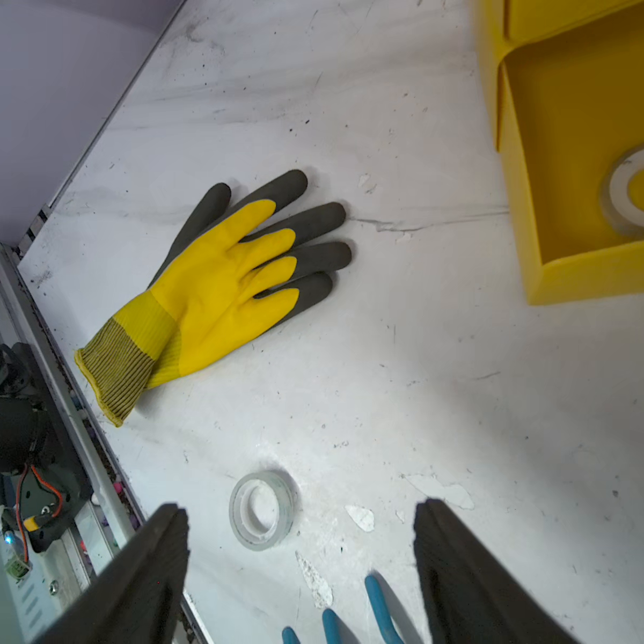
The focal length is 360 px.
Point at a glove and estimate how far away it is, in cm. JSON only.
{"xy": [233, 283], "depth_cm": 26.7}
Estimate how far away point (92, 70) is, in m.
0.48
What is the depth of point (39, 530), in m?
0.31
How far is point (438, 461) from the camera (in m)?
0.20
